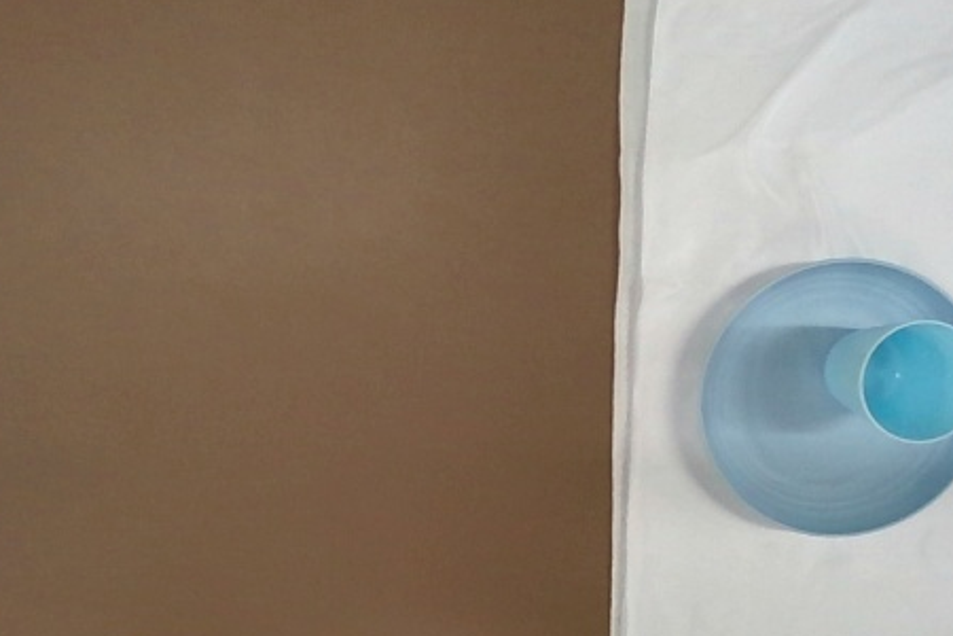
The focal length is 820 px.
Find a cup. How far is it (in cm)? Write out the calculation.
Location: (915, 376)
Endpoints: (905, 323), (905, 439)
Size in the image = 439 - 323 = 116 px
Physical size ≈ 7.7 cm
Depth = focal length * physical size / size in the image = 820 * 7.7 / 116 = 54.4 cm
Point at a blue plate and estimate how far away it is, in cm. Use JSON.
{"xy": [807, 463], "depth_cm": 58.9}
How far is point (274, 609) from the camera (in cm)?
63.8
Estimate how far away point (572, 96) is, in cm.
57.4
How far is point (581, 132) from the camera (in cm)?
57.7
